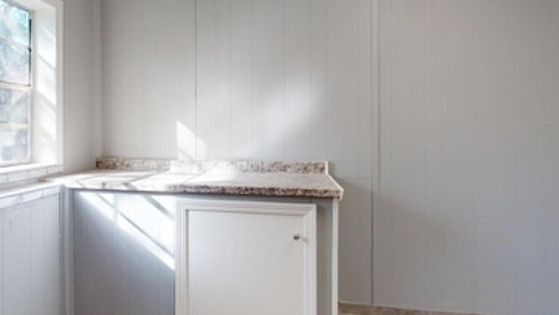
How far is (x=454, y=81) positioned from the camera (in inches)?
120

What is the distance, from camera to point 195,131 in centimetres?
317

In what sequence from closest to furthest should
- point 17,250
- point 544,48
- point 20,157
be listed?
point 17,250
point 20,157
point 544,48

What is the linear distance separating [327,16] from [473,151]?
128 cm

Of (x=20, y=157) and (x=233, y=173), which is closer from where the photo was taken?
(x=20, y=157)

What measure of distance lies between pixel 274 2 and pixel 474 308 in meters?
2.40

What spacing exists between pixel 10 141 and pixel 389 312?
261 cm

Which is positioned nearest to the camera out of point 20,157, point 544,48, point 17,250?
point 17,250

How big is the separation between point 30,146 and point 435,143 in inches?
101

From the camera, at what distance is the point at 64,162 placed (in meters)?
2.67

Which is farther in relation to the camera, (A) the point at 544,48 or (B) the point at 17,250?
(A) the point at 544,48

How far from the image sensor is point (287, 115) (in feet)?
10.2

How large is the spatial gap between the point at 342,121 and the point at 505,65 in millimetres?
1025

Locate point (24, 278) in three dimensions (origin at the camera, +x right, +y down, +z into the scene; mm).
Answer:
(-1269, 599, 2033)

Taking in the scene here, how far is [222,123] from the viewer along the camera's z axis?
10.3 ft

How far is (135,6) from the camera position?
320 centimetres

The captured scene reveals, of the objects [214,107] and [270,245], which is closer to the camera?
[270,245]

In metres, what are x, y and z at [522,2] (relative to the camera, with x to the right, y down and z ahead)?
(1.46, -0.94, 3.03)

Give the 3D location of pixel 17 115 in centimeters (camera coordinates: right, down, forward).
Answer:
(-154, -25, 245)

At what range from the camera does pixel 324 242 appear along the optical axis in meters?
2.30

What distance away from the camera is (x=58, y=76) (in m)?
2.61

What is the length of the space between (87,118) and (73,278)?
3.81 feet

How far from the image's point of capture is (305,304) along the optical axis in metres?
2.29
